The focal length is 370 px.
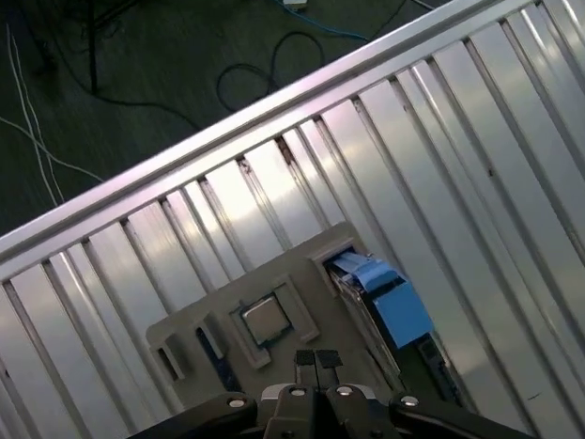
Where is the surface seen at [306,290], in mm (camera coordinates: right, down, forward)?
(12, 62, 328)

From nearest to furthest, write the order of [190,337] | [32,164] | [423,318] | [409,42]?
[423,318] < [190,337] < [409,42] < [32,164]

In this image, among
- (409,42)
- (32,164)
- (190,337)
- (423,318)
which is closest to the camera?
(423,318)

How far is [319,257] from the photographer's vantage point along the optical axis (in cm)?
29.6

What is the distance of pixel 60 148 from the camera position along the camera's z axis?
3.877ft

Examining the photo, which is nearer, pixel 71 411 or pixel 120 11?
pixel 71 411

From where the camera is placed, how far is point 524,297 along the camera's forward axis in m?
0.34

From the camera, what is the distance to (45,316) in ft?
1.09

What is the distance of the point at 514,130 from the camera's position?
35.1 centimetres

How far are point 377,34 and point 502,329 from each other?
1.13 meters

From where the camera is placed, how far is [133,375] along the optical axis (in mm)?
333

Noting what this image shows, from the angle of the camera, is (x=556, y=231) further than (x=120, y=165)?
No

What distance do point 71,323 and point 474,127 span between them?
41.2cm

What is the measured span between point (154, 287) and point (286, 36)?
109.2 cm

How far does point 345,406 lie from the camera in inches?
4.20

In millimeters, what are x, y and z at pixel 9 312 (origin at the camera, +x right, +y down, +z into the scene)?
(-256, 84, 332)

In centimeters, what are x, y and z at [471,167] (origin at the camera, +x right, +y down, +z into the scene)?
(16.7, -4.8, 34.7)

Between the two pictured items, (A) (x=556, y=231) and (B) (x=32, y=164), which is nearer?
(A) (x=556, y=231)

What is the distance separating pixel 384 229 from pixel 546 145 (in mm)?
174

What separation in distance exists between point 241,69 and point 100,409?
3.567 ft

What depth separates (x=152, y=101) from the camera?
1.19 meters

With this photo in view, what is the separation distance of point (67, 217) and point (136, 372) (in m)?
0.15

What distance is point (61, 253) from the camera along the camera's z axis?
334mm
